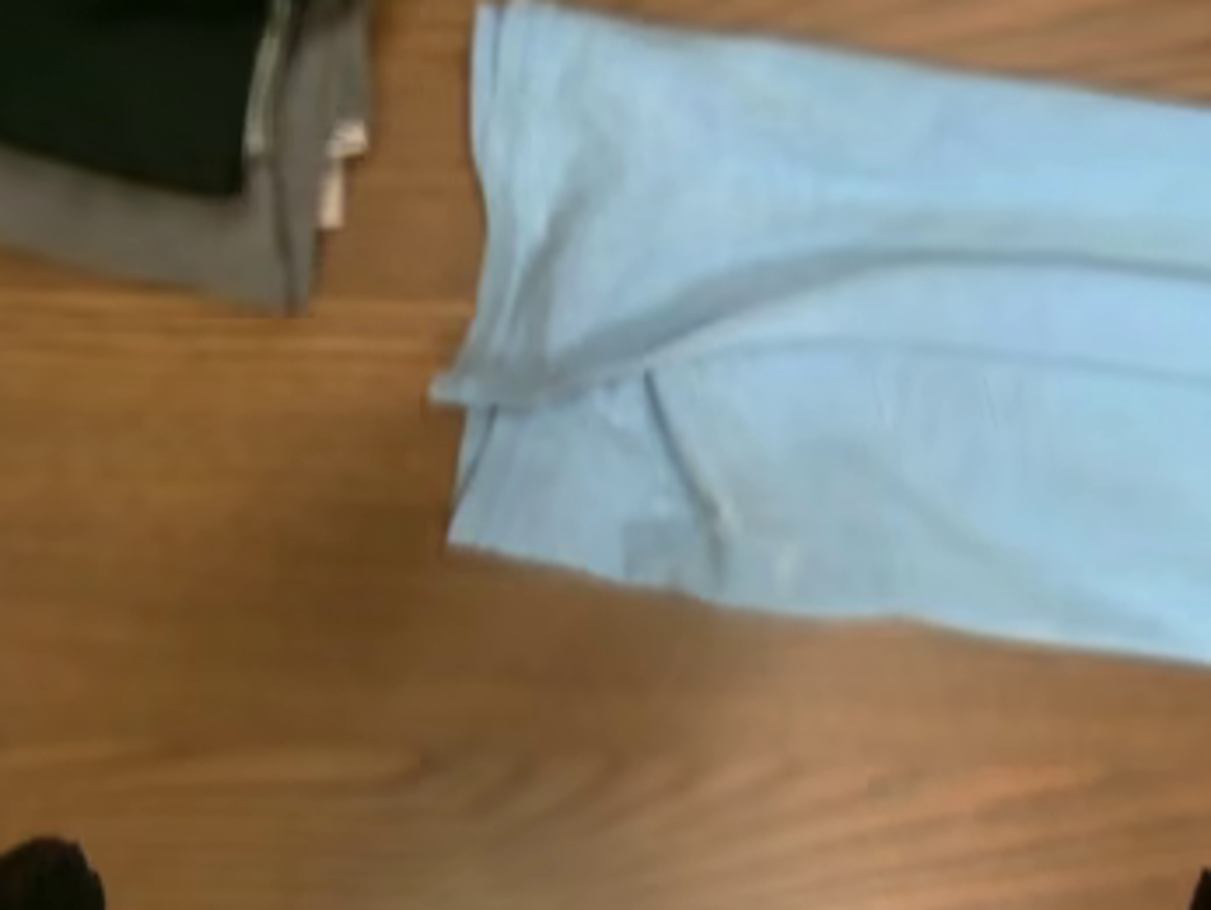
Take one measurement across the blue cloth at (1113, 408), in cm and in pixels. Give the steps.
True span ≈ 19.4 cm
Edge pixels: (1079, 644), (1158, 104)
Apparent span = √((1158 - 1079)² + (644 - 104)²) = 546 px
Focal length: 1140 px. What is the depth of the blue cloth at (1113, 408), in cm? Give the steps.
Depth = focal length × true span / apparent span = 1140 × 19.4 / 546 = 40.5 cm
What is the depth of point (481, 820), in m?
0.41
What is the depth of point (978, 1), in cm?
39.7
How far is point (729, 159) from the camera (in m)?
0.40
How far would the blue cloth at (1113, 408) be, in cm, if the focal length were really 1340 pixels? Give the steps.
Depth = focal length × true span / apparent span = 1340 × 19.4 / 546 = 47.6 cm
